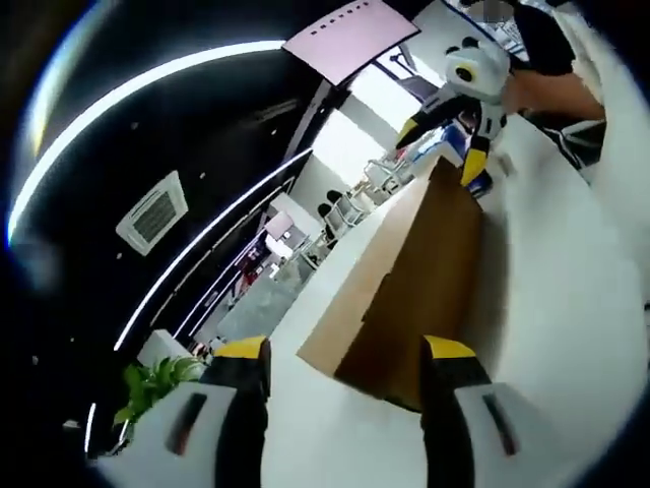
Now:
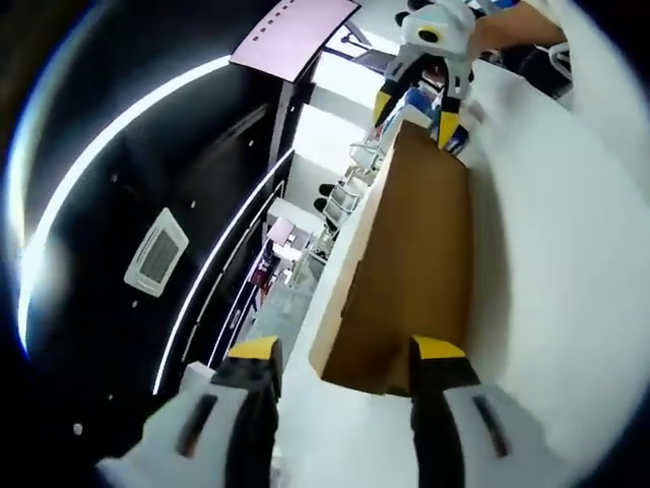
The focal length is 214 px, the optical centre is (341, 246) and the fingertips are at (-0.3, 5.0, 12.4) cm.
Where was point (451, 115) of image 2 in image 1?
[478, 153]
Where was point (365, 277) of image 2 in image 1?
[388, 289]
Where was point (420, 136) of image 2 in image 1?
[452, 177]
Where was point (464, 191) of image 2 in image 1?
[477, 232]
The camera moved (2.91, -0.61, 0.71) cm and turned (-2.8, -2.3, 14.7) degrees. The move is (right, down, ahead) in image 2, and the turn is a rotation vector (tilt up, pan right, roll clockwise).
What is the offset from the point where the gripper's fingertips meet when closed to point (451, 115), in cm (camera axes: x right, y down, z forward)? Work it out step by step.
Match in image 1: (478, 153)
Lens distortion: too large to triangulate
Depth ≈ 18.7 cm
Right of the camera ≈ 12.7 cm
Down from the camera ≈ -15.1 cm
From the fingertips = (right, down, depth) - fingertips = (12.7, -15.1, 18.7) - (-0.3, 5.0, 12.4) = (13.0, -20.1, 6.3) cm
Would the fingertips close on that exact spot? no
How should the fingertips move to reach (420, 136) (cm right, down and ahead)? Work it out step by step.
Match in image 1: (452, 177)
Lens distortion: too large to triangulate
Depth ≈ 23.0 cm
Right of the camera ≈ 10.0 cm
Down from the camera ≈ -13.9 cm
From the fingertips = (right, down, depth) - fingertips = (10.0, -13.9, 23.0) - (-0.3, 5.0, 12.4) = (10.3, -18.9, 10.6) cm
Would the fingertips close on that exact spot? no
